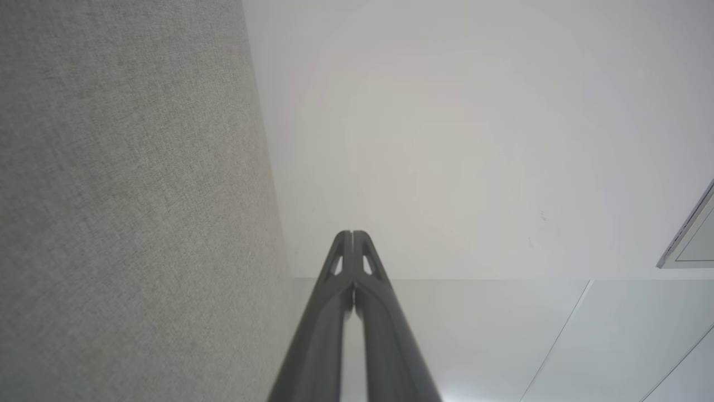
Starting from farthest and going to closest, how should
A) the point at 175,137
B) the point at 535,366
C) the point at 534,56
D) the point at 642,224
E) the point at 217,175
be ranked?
the point at 535,366, the point at 642,224, the point at 534,56, the point at 217,175, the point at 175,137

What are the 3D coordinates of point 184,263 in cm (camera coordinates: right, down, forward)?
(-12.5, 5.3, 19.6)

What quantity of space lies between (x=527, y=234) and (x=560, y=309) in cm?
37.5

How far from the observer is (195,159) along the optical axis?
0.211 m

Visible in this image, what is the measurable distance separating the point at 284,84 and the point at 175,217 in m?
0.479

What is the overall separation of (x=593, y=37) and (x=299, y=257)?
2.718ft

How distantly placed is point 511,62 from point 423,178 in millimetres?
288

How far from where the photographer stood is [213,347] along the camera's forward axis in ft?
0.758

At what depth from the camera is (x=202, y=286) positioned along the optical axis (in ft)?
0.712

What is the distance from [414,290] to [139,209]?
2.661 feet

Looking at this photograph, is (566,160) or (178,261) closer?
(178,261)

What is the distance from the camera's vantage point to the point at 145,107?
164mm

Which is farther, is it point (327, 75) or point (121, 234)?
point (327, 75)

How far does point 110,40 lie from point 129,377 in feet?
0.626

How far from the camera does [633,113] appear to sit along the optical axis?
0.491m

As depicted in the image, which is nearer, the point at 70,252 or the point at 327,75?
the point at 70,252

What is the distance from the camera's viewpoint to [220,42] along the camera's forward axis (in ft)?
0.849

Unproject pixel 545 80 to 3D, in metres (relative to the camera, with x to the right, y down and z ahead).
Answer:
(0.351, -0.206, 0.491)

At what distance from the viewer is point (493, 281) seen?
2.657 ft

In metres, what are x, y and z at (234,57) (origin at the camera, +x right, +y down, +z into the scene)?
(-0.130, -0.145, 0.290)

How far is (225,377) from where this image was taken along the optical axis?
25.0 cm

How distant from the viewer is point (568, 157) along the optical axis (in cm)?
56.4

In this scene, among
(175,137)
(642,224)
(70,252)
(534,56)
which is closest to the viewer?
(70,252)
